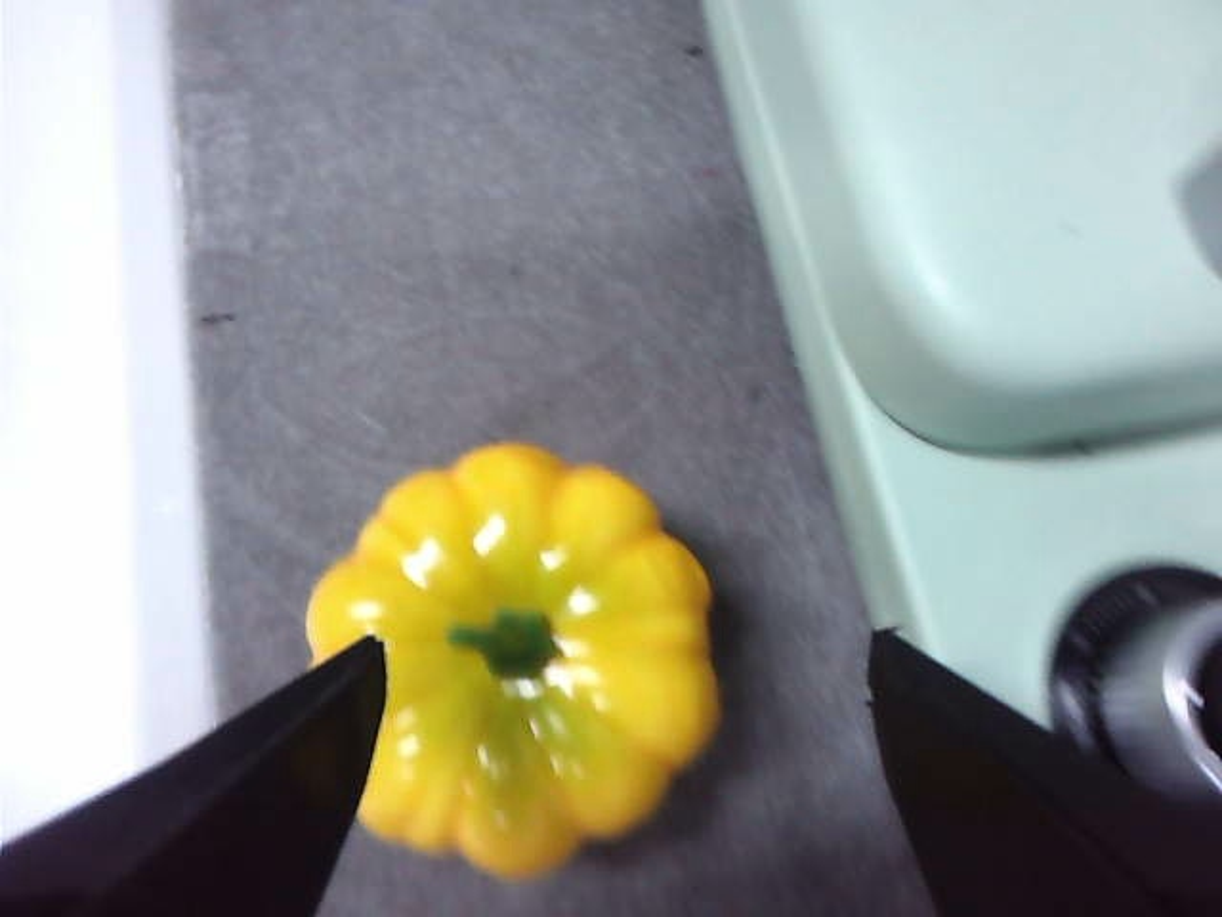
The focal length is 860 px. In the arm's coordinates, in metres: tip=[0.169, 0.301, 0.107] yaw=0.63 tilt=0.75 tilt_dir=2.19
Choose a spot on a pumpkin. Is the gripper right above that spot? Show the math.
Pumpkin: pixel (512, 650)
Where the gripper would land: (627, 689)
Gap right in the image ≈ -0.021 m
Gap up in the image ≈ 0.007 m
Image right, in the arm's axes = (cos(yaw), sin(yaw)) = (cos(0.63), sin(0.63)) = (0.808, 0.589)
Image up, in the arm's axes = (-sin(yaw), cos(yaw)) = (-0.589, 0.808)
Move = gap right × image right + gap up × image up = -0.021 × (0.808, 0.589) + 0.007 × (-0.589, 0.808) = (-0.021, -0.007) m
Goal = tip + move = (0.169, 0.301) + (-0.021, -0.007) = (0.148, 0.294) m
Length of the move = √((-0.021)² + (-0.007)²) = 0.022 m
Lined up (within 0.02 m)? 0.022 ≥ 0.02, so no
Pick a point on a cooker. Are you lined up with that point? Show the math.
Cooker: pixel (1140, 679)
Where the gripper would land: (627, 689)
Gap right in the image ≈ 0.082 m
Gap up in the image ≈ 0.001 m
Image right, in the arm's axes = (cos(yaw), sin(yaw)) = (cos(0.63), sin(0.63)) = (0.808, 0.589)
Image up, in the arm's axes = (-sin(yaw), cos(yaw)) = (-0.589, 0.808)
Move = gap right × image right + gap up × image up = 0.082 × (0.808, 0.589) + 0.001 × (-0.589, 0.808) = (0.066, 0.049) m
Goal = tip + move = (0.169, 0.301) + (0.066, 0.049) = (0.235, 0.350) m
Length of the move = √(0.066² + 0.049²) = 0.082 m
Lined up (within 0.02 m)? 0.082 ≥ 0.02, so no
